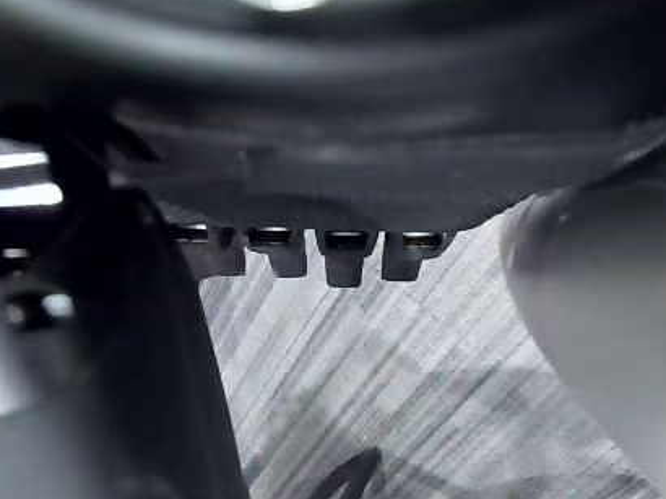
1. what is distance of the spot at [176, 309] to the camera
Answer in centimeters.
7.4
2. What depth would a depth sensor at the camera report for the spot at [635, 236] in centimeters?
7.6
3. Identify whichever of the spot at [288, 242] and the spot at [467, 161] lies farther from the camera.
spot at [288, 242]
4. For this image, determine the depth of the spot at [380, 298]. Answer in centimeters.
75.0
